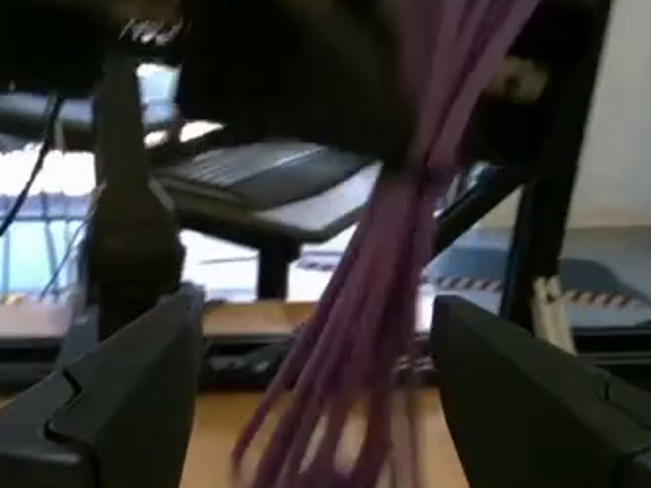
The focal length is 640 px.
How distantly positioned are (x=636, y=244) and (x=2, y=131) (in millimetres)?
3343

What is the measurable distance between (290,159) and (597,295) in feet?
7.438

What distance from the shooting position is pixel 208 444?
506mm

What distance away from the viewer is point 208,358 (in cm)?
57.9

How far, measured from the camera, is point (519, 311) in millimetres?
602

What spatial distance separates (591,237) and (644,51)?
99.3cm

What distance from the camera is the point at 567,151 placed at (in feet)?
1.800

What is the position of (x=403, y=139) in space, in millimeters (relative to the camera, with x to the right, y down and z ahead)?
(16, -22, 136)

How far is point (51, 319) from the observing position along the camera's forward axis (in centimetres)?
61.9

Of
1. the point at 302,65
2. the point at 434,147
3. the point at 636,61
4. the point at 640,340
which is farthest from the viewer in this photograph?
the point at 636,61

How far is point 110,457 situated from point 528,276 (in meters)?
0.566

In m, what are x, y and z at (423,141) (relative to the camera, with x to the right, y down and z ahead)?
(0.020, -0.021, 0.133)

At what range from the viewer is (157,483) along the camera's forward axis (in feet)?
0.260

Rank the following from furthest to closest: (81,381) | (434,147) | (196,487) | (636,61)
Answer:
(636,61), (196,487), (434,147), (81,381)

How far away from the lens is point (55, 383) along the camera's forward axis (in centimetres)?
7.0

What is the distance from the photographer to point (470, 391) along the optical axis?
93mm

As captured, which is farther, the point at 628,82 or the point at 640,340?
the point at 628,82

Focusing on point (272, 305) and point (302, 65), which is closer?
point (302, 65)

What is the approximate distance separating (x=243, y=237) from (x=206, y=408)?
30.7 centimetres

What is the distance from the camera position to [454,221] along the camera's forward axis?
0.562 m

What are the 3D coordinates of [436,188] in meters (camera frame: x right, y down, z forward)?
(0.022, -0.012, 0.132)
